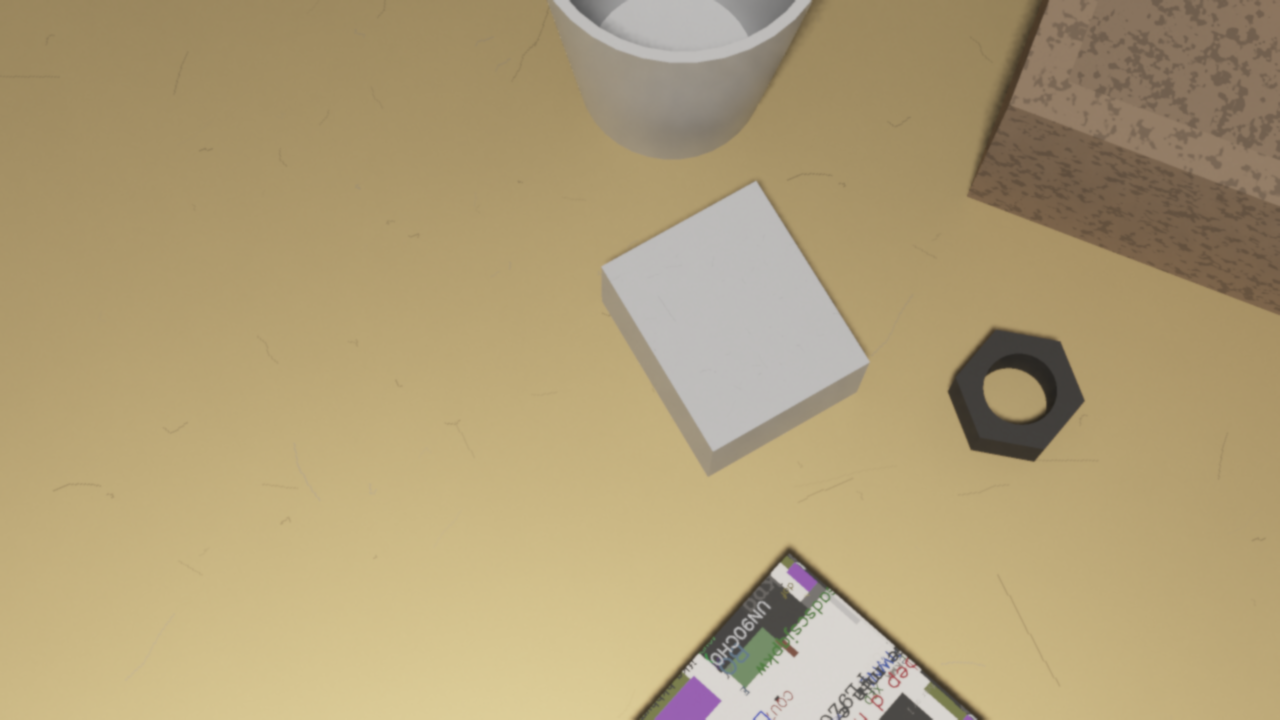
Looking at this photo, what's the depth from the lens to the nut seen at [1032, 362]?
0.651 meters
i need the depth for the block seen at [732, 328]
0.629 meters
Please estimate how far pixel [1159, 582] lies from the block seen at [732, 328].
0.143 meters
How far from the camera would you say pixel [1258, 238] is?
0.621 meters
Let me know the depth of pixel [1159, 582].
0.646 meters
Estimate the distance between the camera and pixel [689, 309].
0.630 meters
